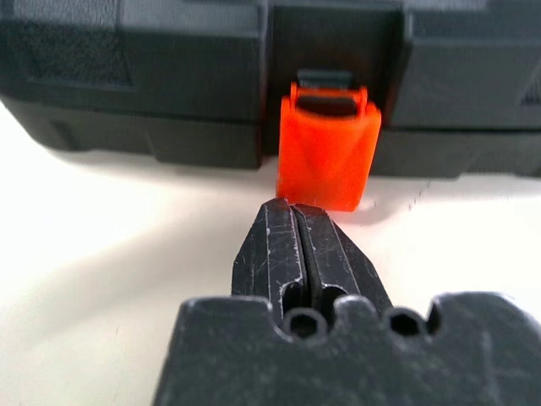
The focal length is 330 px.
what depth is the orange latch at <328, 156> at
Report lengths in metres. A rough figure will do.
0.10 metres.

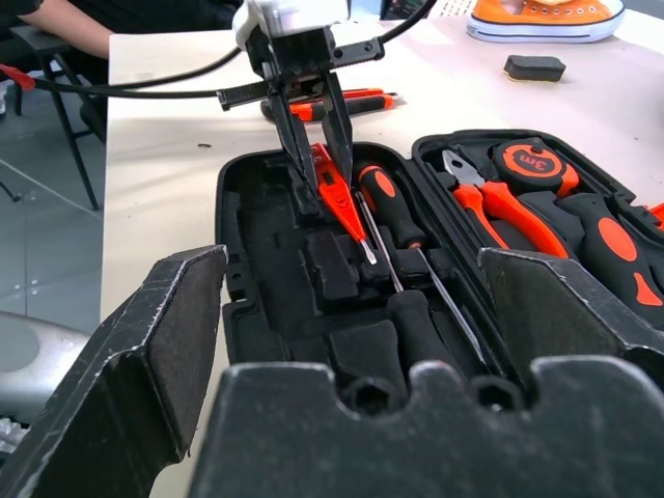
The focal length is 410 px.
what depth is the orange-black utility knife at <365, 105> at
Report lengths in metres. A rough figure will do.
0.43 metres.

